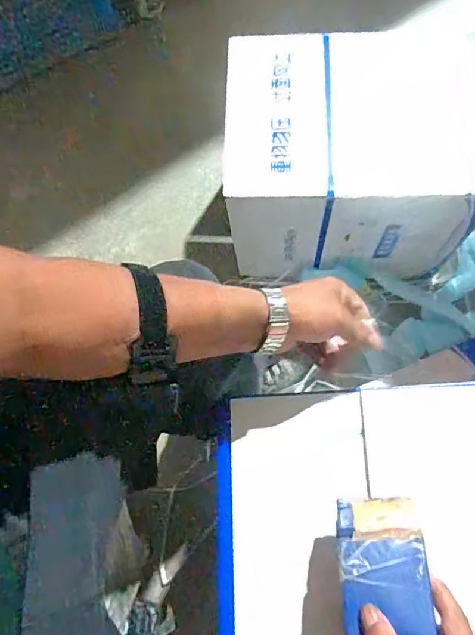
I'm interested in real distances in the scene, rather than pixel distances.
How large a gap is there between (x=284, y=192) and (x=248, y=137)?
0.098m

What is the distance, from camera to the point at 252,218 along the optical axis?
76.7 centimetres

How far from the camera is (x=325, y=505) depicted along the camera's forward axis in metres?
0.461

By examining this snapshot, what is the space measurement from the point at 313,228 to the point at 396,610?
0.590m

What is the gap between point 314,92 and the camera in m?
0.743

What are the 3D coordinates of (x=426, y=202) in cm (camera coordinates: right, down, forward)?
(29.3, -17.8, 71.9)

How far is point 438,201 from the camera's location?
711 millimetres

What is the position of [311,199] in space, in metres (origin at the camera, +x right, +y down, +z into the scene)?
(0.113, -0.177, 0.714)

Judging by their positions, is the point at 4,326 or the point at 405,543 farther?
the point at 405,543

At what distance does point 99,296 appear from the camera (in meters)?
0.357

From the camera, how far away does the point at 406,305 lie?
94.2 cm

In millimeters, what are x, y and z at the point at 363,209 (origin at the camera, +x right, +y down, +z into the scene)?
(202, -170, 744)

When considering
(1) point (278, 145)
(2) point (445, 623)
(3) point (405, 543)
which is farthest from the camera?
(1) point (278, 145)

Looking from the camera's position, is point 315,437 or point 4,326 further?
point 315,437

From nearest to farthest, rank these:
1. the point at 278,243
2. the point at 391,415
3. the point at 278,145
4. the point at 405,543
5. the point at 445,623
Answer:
1. the point at 445,623
2. the point at 405,543
3. the point at 391,415
4. the point at 278,145
5. the point at 278,243

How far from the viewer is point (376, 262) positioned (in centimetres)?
90.3

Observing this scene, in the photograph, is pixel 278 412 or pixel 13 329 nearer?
pixel 13 329

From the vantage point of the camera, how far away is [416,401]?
1.529 ft

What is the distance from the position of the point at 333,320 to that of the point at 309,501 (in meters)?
0.190

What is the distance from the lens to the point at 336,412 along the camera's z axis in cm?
47.8

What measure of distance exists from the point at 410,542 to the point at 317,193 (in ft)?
1.624

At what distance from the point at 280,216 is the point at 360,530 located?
510mm

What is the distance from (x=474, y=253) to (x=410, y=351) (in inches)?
10.55
